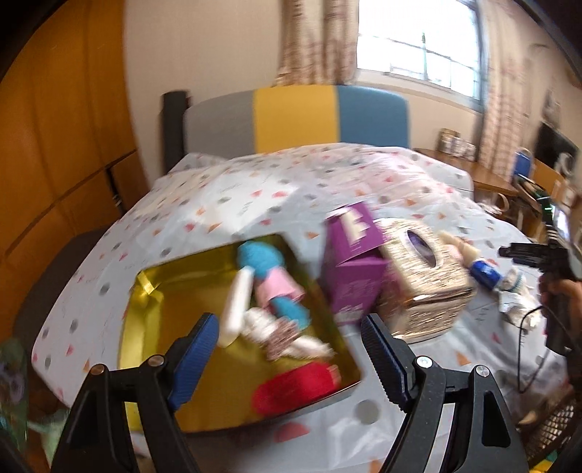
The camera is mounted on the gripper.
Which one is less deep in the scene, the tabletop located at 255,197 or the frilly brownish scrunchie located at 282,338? The closer one is the frilly brownish scrunchie.
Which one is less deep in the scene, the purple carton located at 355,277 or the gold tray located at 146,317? The closer one is the purple carton.
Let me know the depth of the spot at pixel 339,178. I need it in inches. The depth is 28.8 inches.
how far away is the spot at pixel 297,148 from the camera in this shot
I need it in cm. 93.7 centimeters.
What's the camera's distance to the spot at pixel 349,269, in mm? I'd say 229 millimeters.
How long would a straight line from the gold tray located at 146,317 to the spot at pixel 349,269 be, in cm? Close to 33.0 centimeters.
